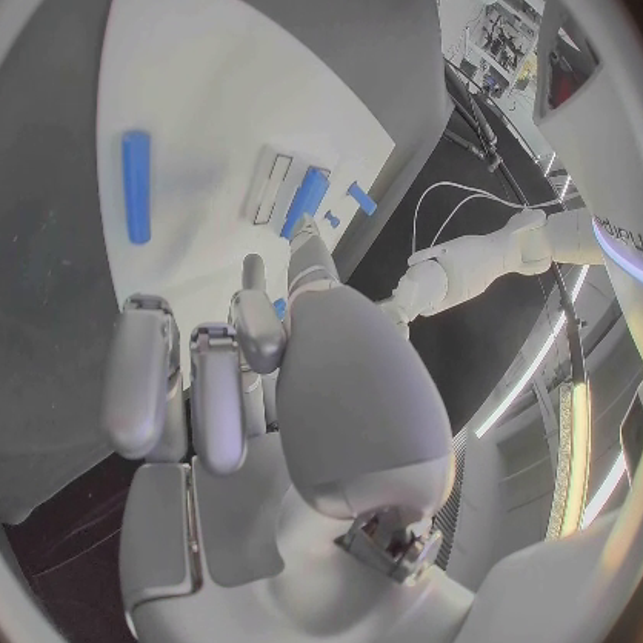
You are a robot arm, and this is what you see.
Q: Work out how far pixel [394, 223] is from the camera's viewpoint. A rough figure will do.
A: approx. 760 millimetres
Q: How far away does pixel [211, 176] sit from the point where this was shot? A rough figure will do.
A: approx. 111 millimetres
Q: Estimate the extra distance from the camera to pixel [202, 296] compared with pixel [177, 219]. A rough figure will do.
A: approx. 77 millimetres
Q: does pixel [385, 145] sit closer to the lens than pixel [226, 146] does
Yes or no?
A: no
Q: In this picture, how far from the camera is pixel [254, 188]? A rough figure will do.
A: approx. 150 millimetres
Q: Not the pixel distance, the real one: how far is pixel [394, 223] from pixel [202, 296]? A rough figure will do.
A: approx. 761 millimetres
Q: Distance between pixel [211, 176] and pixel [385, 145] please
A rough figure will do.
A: approx. 287 millimetres
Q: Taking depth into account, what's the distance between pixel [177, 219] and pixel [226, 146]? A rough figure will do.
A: approx. 51 millimetres
